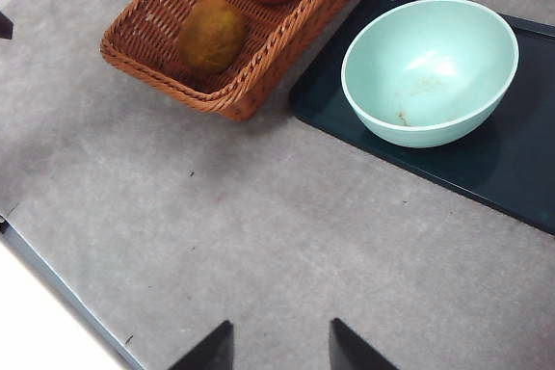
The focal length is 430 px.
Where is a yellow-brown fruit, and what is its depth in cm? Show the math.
Pixel: (211, 33)
Edges: (184, 22), (240, 50)
Size in pixels = √((240 − 184)² + (50 − 22)²) = 63 px
Physical size ≈ 5.7 cm
Depth = focal length × physical size ÷ size in pixels = 430 × 5.7 ÷ 63 = 38.9 cm
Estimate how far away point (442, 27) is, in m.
0.346
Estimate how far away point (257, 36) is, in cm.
44.9
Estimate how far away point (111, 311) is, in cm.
37.8
